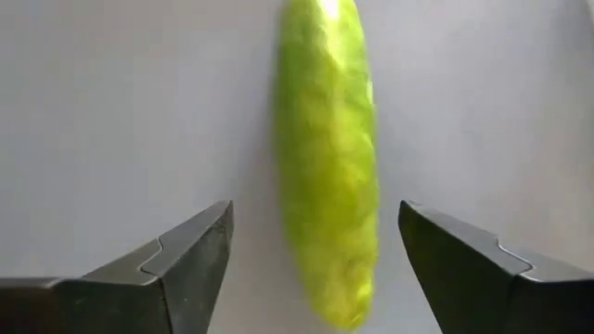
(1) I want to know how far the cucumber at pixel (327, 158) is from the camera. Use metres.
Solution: 0.121 m from the camera.
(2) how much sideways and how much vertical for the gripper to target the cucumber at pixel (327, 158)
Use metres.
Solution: 0.002 m right and 0.017 m up should do it.
